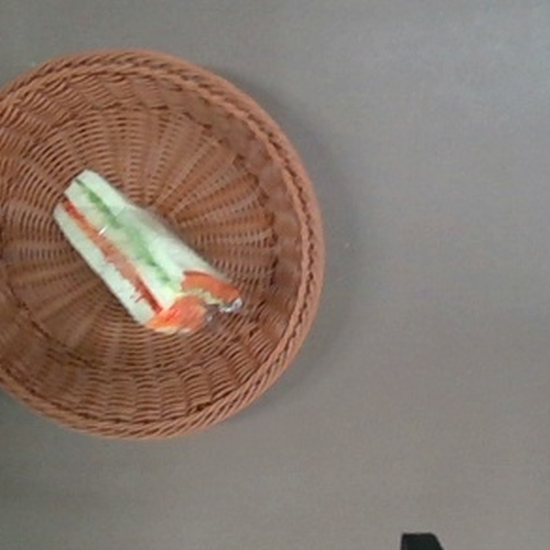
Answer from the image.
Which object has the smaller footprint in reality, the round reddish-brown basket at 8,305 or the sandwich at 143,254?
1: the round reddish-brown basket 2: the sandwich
2
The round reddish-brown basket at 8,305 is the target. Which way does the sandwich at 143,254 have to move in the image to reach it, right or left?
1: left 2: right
1
